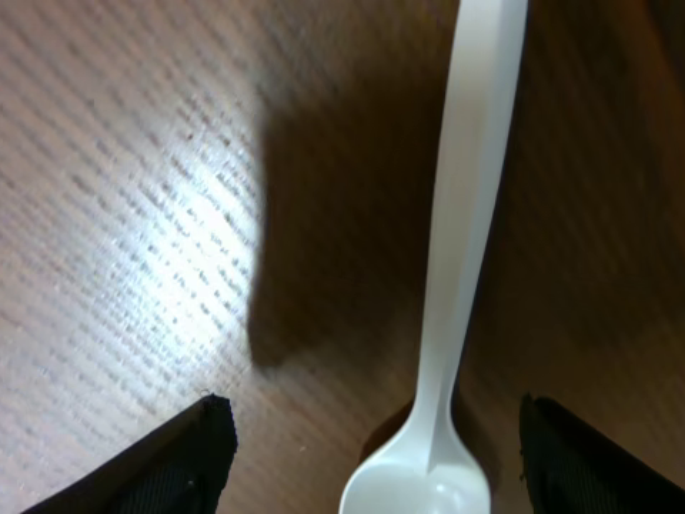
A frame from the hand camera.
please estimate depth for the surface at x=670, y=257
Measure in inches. ~3.6 inches
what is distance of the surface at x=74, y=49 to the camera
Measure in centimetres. ~8.2 centimetres
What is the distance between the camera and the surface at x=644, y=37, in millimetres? ~74 millimetres
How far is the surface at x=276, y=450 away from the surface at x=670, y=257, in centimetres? ~10.4 centimetres
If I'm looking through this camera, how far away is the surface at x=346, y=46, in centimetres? ~7.8 centimetres
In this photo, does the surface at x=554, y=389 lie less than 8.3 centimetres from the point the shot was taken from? no
